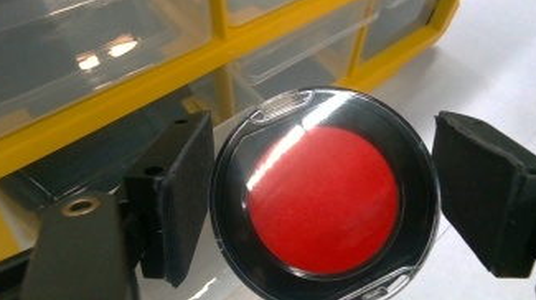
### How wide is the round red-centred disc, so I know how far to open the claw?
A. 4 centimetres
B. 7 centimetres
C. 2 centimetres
A

